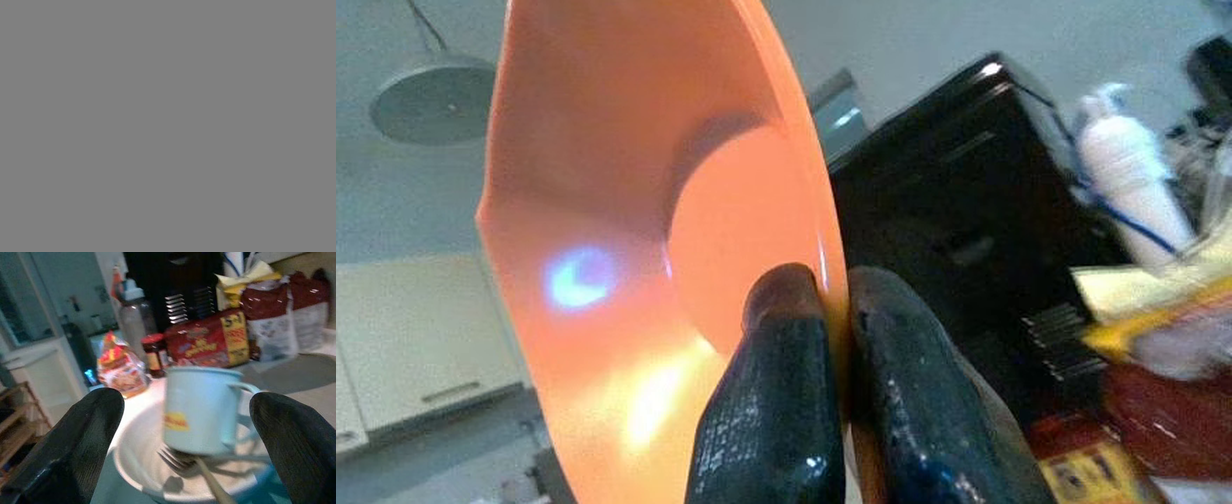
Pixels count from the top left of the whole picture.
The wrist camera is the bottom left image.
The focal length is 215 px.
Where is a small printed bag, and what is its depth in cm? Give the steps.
Pixel: (118, 367)
Endpoints: (101, 354), (146, 388)
Size in the image = √((146 - 101)² + (388 - 354)²) = 56 px
Real size ≈ 12.8 cm
Depth = focal length · real size / size in the image = 215 · 12.8 / 56 = 49.1 cm
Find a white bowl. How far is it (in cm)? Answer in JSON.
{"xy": [136, 461], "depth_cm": 22.2}
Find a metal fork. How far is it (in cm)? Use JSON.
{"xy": [191, 473], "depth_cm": 21.8}
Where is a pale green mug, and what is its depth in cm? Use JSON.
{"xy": [202, 406], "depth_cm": 19.8}
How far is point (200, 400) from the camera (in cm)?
19.8
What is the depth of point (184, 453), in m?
0.21
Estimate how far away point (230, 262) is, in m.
0.63
